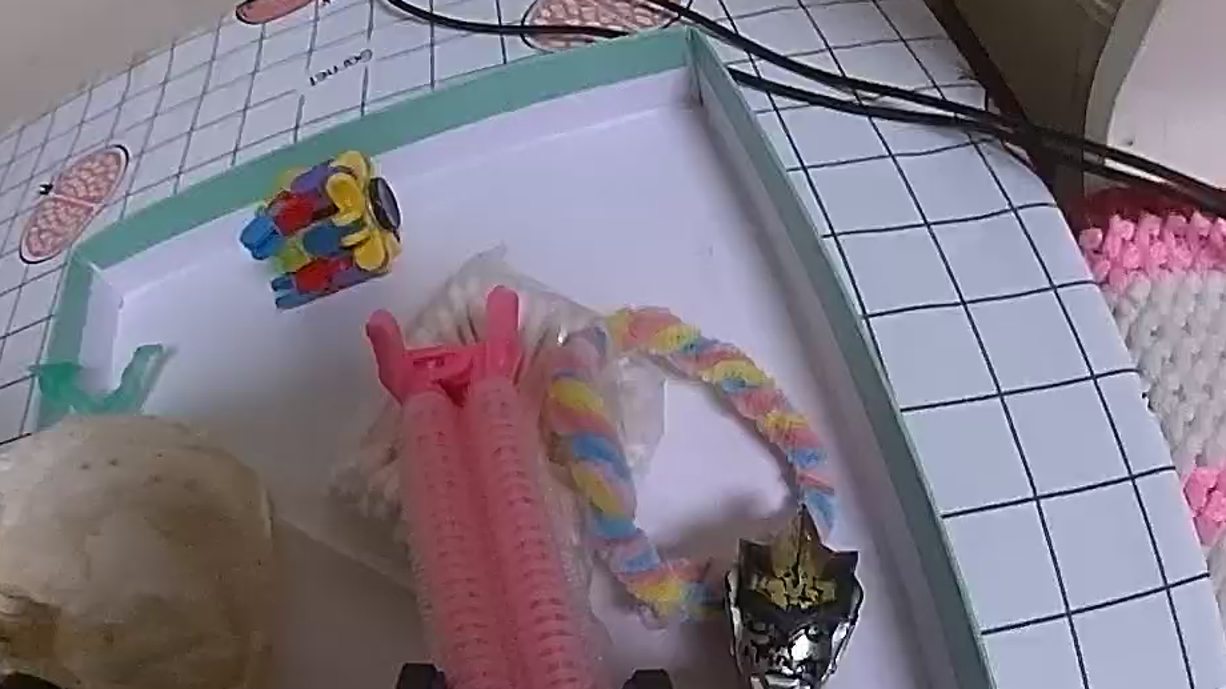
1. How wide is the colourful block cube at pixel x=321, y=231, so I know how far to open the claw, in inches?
~1.8 inches.
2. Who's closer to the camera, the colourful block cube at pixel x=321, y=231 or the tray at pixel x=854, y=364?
The tray.
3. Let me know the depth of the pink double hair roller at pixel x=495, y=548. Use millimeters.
~130 millimeters.
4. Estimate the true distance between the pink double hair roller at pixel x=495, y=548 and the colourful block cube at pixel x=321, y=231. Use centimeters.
~13.6 centimeters.
